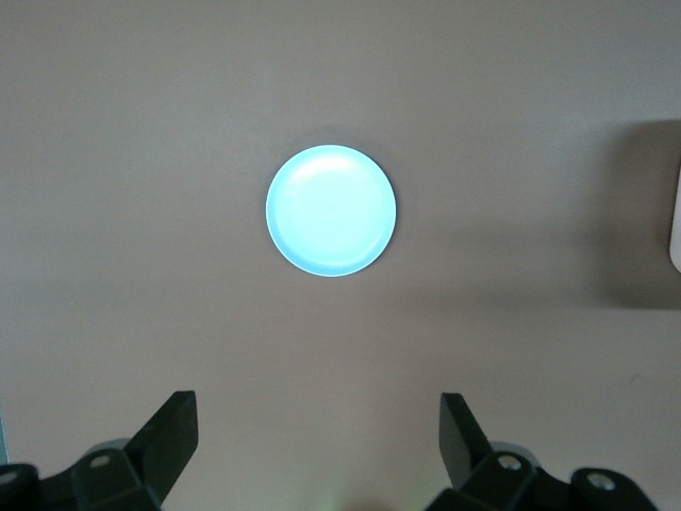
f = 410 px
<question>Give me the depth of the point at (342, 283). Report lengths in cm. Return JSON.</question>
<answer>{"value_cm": 62.1}</answer>
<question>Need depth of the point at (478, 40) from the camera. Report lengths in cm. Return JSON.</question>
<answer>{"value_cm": 54.1}</answer>
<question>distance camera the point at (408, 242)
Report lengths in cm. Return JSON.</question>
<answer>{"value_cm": 60.0}</answer>
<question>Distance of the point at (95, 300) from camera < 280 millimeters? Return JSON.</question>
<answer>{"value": false}</answer>
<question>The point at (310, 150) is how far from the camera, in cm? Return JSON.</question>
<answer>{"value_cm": 57.4}</answer>
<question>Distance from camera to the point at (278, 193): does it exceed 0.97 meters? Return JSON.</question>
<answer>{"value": false}</answer>
